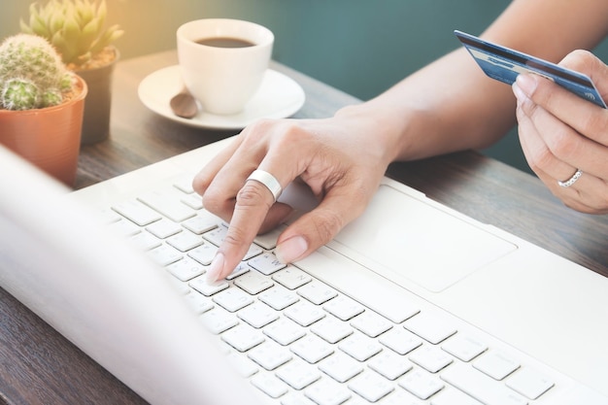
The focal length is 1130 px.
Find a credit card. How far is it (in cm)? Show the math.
Position in the image: (525, 63)
Endpoints: (454, 32), (605, 104)
Size in pixels = √((605 − 454)² + (104 − 32)²) = 167 px
Physical size ≈ 9.2 cm
Depth = focal length × physical size / size in pixels = 1130 × 9.2 / 167 = 62.3 cm
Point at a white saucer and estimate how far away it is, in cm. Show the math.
Position in the image: (260, 106)
Endpoints: (140, 96), (303, 102)
Size in pixels = √((303 − 140)² + (102 − 96)²) = 163 px
Physical size ≈ 12.0 cm
Depth = focal length × physical size / size in pixels = 1130 × 12.0 / 163 = 83.2 cm
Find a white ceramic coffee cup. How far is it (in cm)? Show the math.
Position in the image: (223, 63)
Endpoints: (220, 114), (225, 18)
Size in pixels = √((225 − 220)² + (114 − 18)²) = 96 px
Physical size ≈ 6.6 cm
Depth = focal length × physical size / size in pixels = 1130 × 6.6 / 96 = 77.7 cm
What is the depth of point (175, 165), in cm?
70.8
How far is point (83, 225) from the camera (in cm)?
42.1
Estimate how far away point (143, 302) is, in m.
0.420
